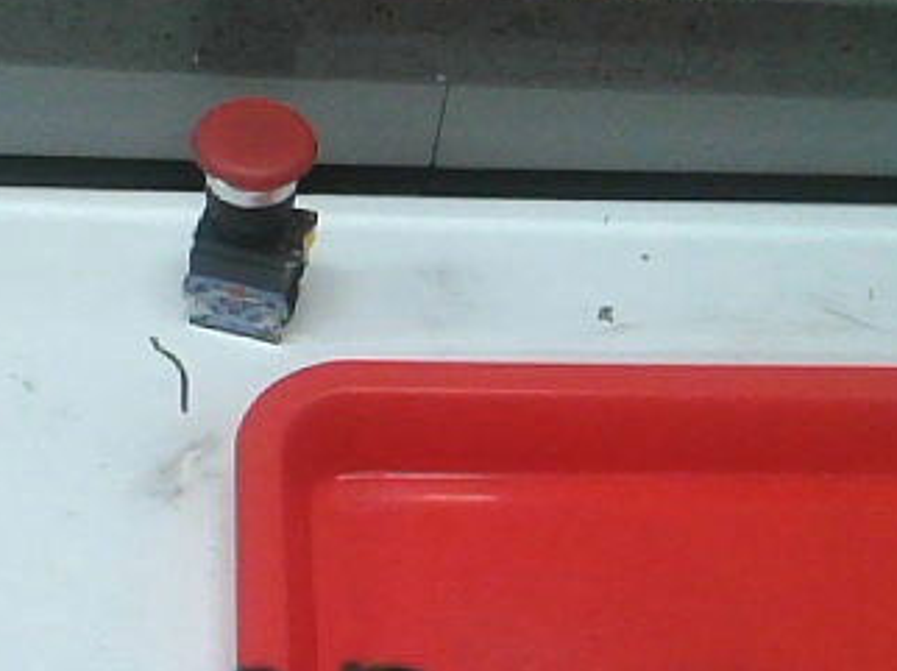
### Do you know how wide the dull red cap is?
About 37 millimetres.

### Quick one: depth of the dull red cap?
About 416 millimetres.

